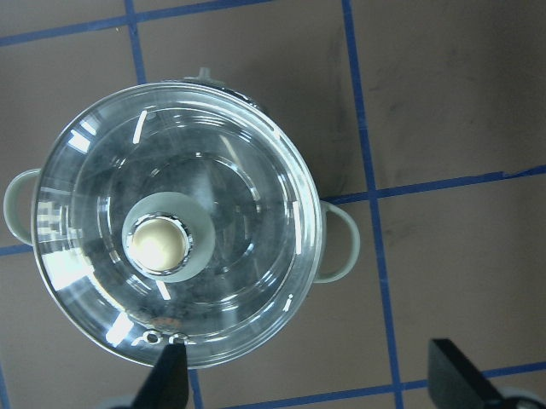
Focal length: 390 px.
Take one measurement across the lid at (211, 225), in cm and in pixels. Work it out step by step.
Actual size ≈ 23.9 cm
Edge pixels: (34, 215), (319, 232)
Size in the image = √((319 - 34)² + (232 - 215)²) = 286 px
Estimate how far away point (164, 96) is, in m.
0.323
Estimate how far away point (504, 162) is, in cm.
45.4
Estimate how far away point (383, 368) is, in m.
0.477
